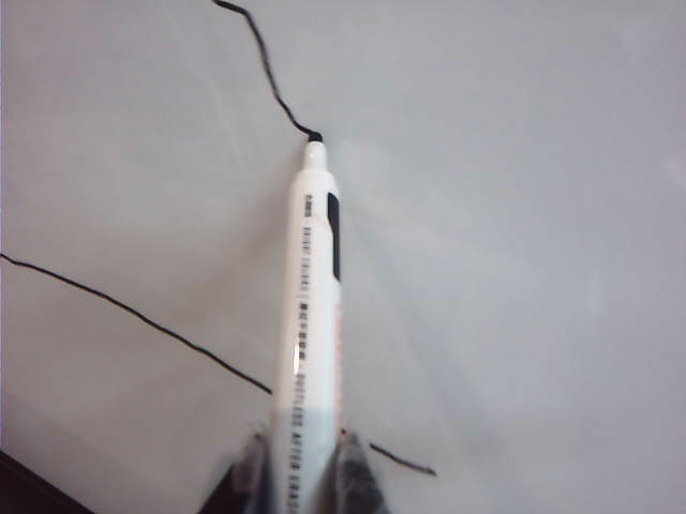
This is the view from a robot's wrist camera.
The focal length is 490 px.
Q: Of pixel [404, 414] and pixel [318, 451], which sits deeper in the scene?
A: pixel [404, 414]
Q: What's the 3D distance pixel [391, 414] to pixel [318, 451]? A rough figure will do.
A: 11 cm
Q: Camera distance of pixel [391, 414]? A rough figure will do.
A: 19 cm
Q: How far from the camera would you say pixel [413, 483] is? A rough figure will do.
A: 20 cm
Q: How much distance separates the camera from pixel [422, 457]? A rough figure will do.
A: 19 cm
